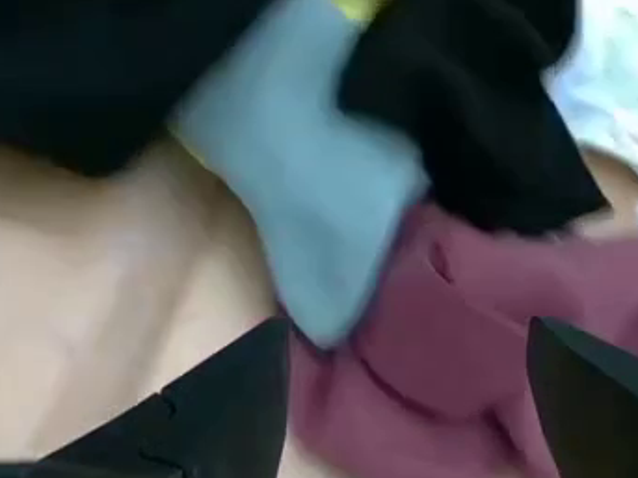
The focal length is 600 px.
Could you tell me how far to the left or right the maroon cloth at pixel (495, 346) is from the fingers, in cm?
right: 3.7
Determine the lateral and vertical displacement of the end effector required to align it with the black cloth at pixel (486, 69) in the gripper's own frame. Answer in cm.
right: 4.1 and up: 3.5
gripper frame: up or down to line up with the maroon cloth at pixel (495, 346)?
down
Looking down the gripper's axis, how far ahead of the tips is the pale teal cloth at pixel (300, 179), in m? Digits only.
0.116
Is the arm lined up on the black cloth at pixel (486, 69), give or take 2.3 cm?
Nope.
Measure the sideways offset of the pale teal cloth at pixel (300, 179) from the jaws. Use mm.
left: 28
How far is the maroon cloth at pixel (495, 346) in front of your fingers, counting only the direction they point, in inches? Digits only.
2.9
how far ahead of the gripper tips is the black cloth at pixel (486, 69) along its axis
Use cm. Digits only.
13.6
